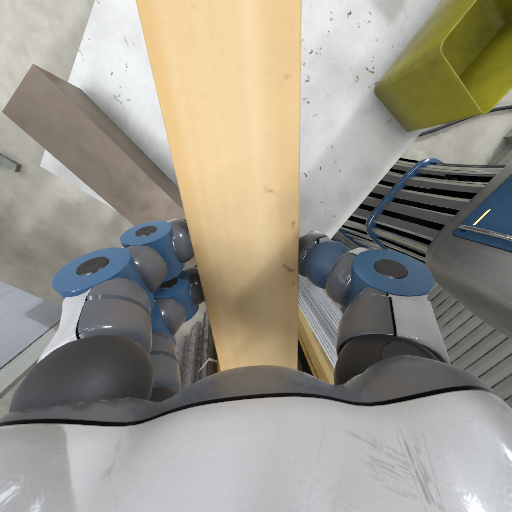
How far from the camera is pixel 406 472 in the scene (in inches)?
1.06

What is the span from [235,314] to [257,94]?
98mm

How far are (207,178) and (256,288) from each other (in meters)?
0.057

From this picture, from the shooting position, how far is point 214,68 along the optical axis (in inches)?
2.67

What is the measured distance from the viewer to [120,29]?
27.8cm

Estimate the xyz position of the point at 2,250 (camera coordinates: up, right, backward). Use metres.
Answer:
(0.030, -1.398, -1.130)

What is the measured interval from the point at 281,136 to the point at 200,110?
3.0 centimetres

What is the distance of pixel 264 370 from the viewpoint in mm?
41

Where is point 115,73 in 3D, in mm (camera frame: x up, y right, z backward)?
(263, -202, -295)

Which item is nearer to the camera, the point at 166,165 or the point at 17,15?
the point at 166,165

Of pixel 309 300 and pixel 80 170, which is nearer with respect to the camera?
pixel 80 170

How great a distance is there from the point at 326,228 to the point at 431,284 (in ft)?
1.142

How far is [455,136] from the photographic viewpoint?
106.3 centimetres

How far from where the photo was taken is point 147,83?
0.302 m

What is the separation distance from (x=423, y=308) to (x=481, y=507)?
46 mm

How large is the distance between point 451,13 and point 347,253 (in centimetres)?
35.4

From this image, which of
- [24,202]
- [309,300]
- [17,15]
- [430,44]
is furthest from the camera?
[24,202]

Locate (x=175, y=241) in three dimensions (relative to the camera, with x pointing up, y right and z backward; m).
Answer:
(0.006, -0.035, -0.090)

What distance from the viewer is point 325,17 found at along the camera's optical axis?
287 mm

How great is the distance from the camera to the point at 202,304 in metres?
1.341

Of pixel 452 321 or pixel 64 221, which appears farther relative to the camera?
pixel 64 221

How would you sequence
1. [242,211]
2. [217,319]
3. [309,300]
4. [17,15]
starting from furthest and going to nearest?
[17,15]
[309,300]
[217,319]
[242,211]

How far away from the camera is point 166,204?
0.966 feet
